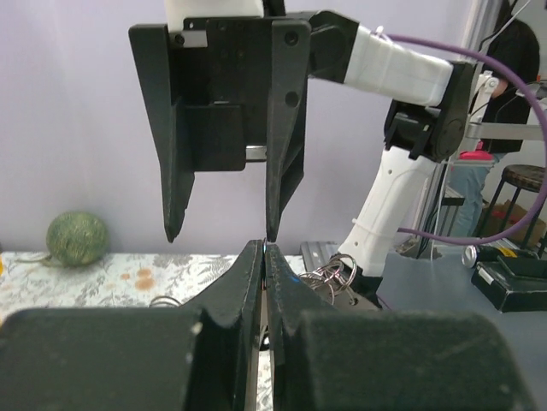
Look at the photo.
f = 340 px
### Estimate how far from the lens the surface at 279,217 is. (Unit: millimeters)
Around 186 mm.

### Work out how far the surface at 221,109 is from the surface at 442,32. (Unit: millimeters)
Roughly 632 mm in a straight line.

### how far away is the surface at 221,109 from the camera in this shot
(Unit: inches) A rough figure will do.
It's about 9 in away.

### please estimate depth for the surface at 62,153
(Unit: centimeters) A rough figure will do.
Looks like 72 cm.

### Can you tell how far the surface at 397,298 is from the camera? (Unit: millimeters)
It's roughly 690 mm from the lens.

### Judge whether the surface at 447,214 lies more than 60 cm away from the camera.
Yes

